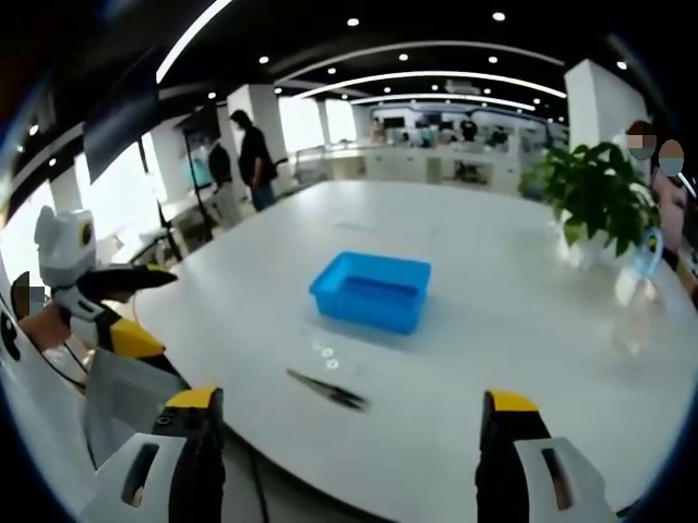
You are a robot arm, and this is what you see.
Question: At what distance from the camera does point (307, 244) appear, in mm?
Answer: 601

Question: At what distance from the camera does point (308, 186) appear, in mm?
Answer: 2500

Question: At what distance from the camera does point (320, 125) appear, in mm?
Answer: 4503

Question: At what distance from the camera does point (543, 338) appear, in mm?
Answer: 263

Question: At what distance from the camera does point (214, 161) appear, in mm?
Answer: 1780

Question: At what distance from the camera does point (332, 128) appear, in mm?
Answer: 4709

